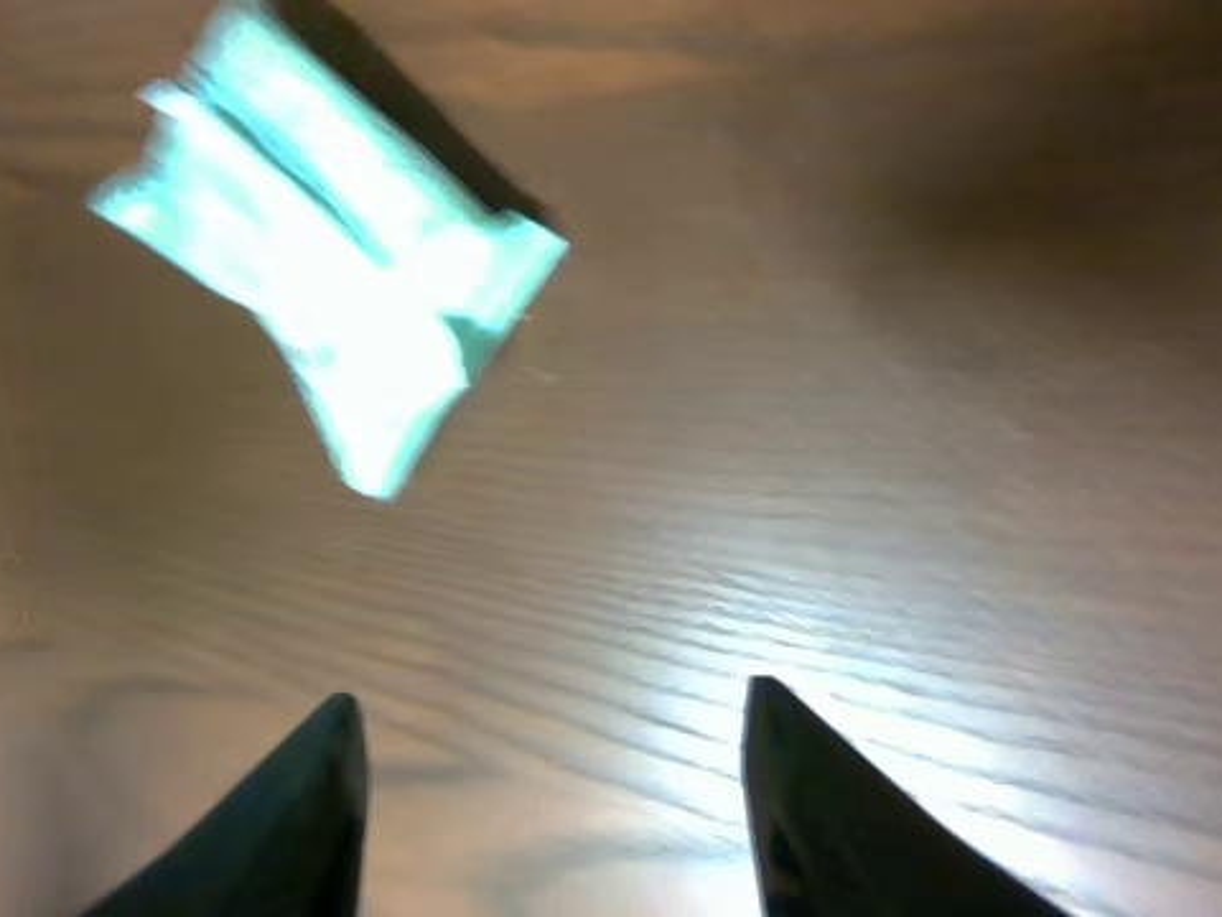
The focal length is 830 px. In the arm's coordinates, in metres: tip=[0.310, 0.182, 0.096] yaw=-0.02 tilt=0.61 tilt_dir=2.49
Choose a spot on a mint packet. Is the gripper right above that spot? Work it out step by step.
Mint packet: at (286, 194)
Spot straight below the gripper: (773, 574)
Error right in the image ≈ -0.121 m
Error up in the image ≈ 0.093 m
Image right, in the arm's axes = (cos(yaw), sin(yaw)) = (cos(-0.02), sin(-0.02)) = (1.000, -0.020)
Image up, in the arm's axes = (-sin(yaw), cos(yaw)) = (0.020, 1.000)
Move = error right × image right + error up × image up = -0.121 × (1.000, -0.020) + 0.093 × (0.020, 1.000) = (-0.119, 0.095) m
Target = tip + move = (0.310, 0.182) + (-0.119, 0.095) = (0.191, 0.277) m
Distance to move = √((-0.119)² + 0.095²) = 0.152 m
Lined up (within 0.02 m)? 0.152 ≥ 0.02, so no
